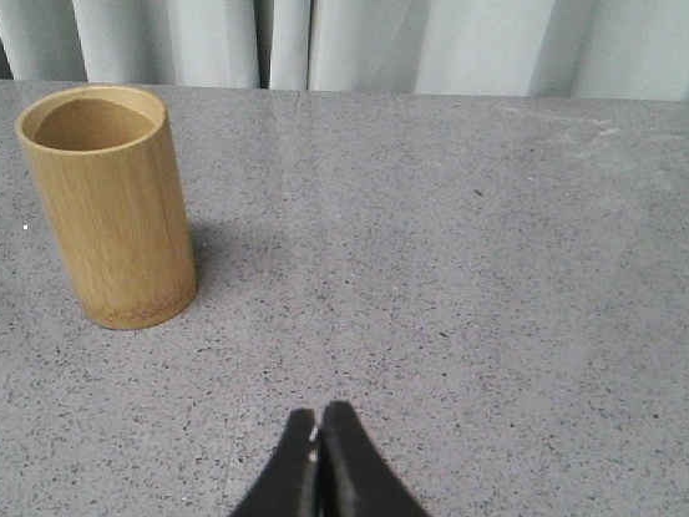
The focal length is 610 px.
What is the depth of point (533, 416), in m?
0.346
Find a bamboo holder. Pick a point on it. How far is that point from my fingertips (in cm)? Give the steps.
Where the fingertips would meet: pixel (333, 452), depth ≈ 11.7 cm
Bamboo holder: pixel (101, 229), depth ≈ 33.2 cm
Ahead = object depth - fingertip depth = 33.2 - 11.7 = 21.5 cm
Right of the fingertips ≈ -11.9 cm
Down from the fingertips ≈ -6.1 cm
Straight-line distance = √(ahead² + right² + down²) = √(21.5² + (-11.9)² + (-6.1)²) = 25.3 cm
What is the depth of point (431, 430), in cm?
33.8
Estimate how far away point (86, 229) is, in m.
0.331
